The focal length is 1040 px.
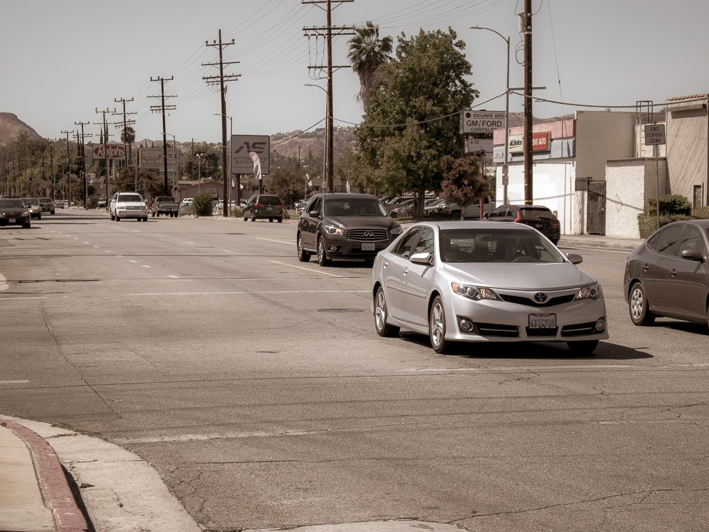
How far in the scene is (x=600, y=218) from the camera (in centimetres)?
5099

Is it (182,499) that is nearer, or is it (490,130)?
(182,499)

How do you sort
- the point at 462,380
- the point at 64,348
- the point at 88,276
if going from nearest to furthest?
the point at 462,380 → the point at 64,348 → the point at 88,276

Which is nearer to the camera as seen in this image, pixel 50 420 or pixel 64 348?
pixel 50 420

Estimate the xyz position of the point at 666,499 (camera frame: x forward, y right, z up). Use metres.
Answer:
(6.18, 1.86, -1.39)

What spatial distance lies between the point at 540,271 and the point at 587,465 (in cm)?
531

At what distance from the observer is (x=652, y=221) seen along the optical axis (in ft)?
143

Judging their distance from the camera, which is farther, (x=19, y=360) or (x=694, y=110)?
(x=694, y=110)

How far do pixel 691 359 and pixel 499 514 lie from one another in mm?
6775

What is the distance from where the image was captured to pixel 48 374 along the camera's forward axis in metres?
11.1

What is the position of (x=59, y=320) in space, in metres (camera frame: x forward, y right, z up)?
(16.26, -4.58, -0.84)

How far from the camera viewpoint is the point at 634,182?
47352 millimetres

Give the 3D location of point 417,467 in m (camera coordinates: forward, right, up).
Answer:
(6.98, 0.42, -1.35)

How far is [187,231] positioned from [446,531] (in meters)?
46.3

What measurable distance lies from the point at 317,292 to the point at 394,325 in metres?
6.95

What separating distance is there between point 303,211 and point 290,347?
642 inches

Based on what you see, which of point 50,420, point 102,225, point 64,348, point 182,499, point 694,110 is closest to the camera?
point 182,499

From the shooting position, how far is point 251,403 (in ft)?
30.6

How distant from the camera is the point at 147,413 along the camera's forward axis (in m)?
8.96

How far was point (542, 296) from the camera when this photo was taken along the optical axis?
1166 cm

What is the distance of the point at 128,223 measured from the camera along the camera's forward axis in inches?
2553

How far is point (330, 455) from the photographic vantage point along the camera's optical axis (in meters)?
7.37

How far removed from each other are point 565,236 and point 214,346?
38.9 metres
